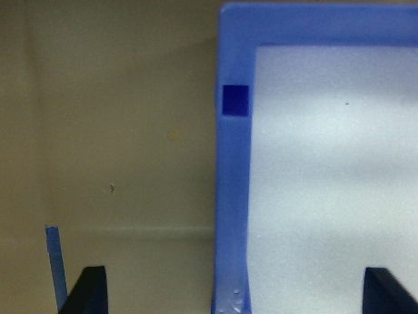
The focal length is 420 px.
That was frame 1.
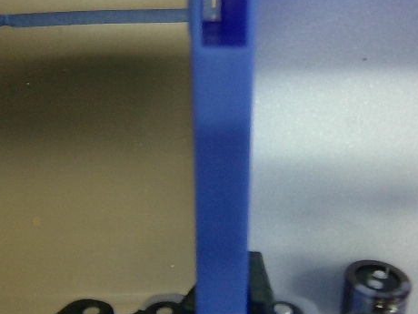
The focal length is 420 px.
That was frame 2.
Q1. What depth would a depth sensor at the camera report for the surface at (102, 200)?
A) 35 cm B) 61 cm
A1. A) 35 cm

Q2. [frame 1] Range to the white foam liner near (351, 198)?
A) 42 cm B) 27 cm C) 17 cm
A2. B) 27 cm

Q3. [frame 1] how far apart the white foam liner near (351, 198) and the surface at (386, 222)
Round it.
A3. 3 cm

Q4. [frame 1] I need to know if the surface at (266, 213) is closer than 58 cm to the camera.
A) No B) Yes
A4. B) Yes

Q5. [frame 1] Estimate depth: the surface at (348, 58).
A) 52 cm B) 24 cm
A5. B) 24 cm

